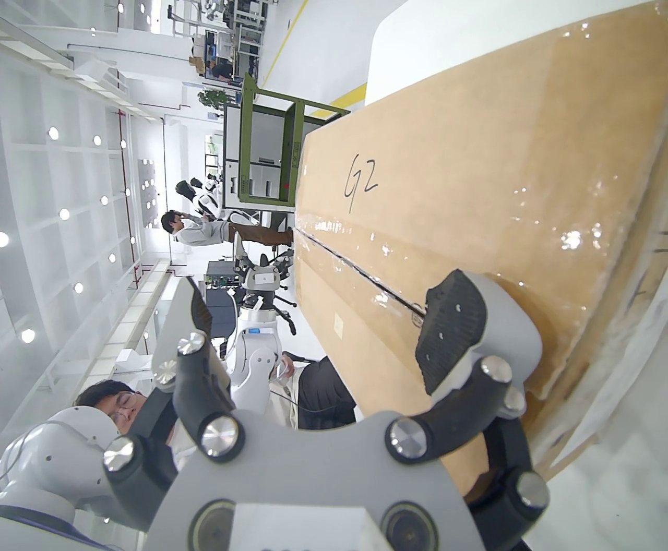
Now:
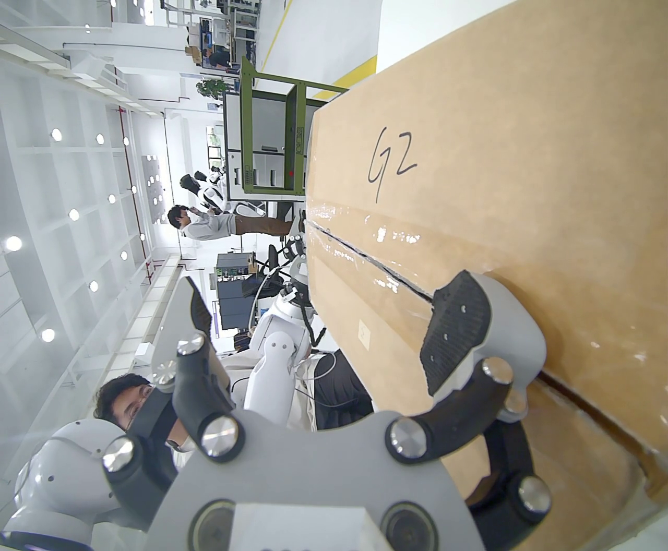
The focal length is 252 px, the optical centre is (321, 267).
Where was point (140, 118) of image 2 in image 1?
[139, 122]
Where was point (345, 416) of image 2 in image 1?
[327, 422]
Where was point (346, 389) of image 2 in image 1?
[329, 396]
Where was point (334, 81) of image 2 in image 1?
[331, 101]
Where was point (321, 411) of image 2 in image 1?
[304, 417]
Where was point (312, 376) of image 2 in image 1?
[296, 383]
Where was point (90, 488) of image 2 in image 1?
[82, 471]
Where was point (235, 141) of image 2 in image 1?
[233, 151]
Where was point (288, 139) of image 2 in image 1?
[285, 152]
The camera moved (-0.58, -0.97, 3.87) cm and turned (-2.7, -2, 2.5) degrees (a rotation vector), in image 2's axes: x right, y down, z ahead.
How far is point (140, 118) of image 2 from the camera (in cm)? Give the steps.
Match in image 1: (139, 122)
Lens distortion: too large to triangulate
Estimated depth ~ 585.7 cm
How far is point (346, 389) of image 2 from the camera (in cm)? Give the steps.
Match in image 1: (329, 396)
Lens distortion: small
Corrected for the turn = (329, 396) rotated by (2.7, 2, -2.5) degrees = (343, 381)
Disparity in y = 381 - 389 = -8 px, too small to triangulate
Estimated depth ~ 84.1 cm
